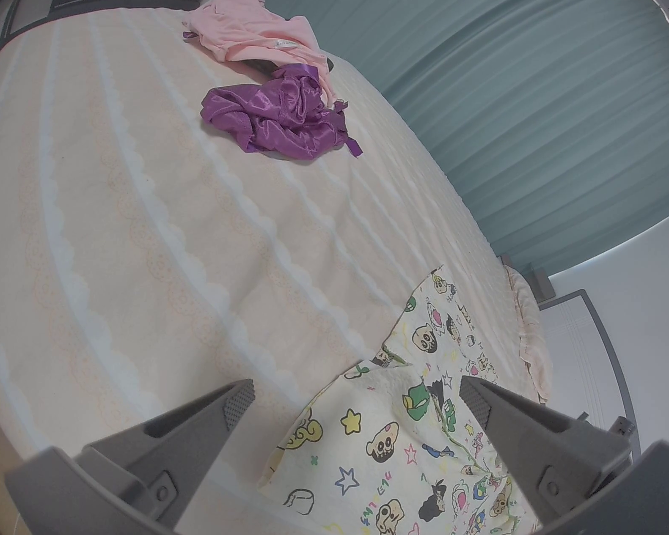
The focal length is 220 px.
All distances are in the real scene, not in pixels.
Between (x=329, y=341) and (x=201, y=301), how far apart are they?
0.366ft

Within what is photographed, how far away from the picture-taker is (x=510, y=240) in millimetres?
1311

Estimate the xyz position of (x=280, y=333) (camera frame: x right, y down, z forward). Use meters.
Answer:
(-0.043, 0.052, 0.169)

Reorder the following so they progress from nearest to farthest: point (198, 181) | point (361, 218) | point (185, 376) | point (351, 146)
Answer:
point (185, 376) → point (198, 181) → point (361, 218) → point (351, 146)

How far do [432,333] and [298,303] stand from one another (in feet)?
0.673

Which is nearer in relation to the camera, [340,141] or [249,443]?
[249,443]

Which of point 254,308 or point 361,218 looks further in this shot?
point 361,218

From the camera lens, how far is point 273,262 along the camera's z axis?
0.637 feet

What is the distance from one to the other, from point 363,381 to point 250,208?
0.620 feet

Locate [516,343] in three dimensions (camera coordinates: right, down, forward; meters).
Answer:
(0.701, 0.296, 0.653)

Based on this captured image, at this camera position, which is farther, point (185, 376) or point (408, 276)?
point (408, 276)

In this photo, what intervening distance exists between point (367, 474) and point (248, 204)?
0.898 ft

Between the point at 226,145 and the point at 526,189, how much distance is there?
165.9 centimetres

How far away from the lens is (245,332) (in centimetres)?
15.2

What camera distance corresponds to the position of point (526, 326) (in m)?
0.758

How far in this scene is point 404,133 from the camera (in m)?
0.823

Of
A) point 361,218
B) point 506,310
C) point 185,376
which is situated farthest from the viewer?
point 506,310

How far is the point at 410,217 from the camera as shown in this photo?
429 millimetres

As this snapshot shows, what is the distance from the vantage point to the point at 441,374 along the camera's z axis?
0.849 ft

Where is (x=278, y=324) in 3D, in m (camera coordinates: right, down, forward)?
(-0.045, 0.045, 0.171)

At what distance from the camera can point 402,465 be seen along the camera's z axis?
0.552 ft

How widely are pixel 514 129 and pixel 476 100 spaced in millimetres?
293

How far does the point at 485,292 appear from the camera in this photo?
60.3 cm
